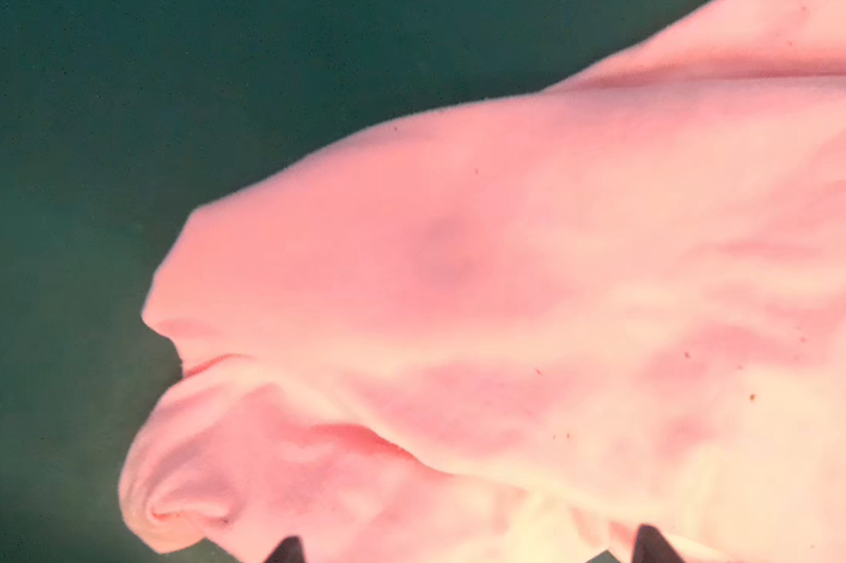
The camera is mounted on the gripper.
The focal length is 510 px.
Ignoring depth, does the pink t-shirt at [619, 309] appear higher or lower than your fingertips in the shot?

Higher

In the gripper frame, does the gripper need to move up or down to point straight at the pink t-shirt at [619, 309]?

Down

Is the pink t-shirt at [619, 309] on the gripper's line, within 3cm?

No

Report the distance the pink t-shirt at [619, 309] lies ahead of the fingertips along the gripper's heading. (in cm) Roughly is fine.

About 10cm

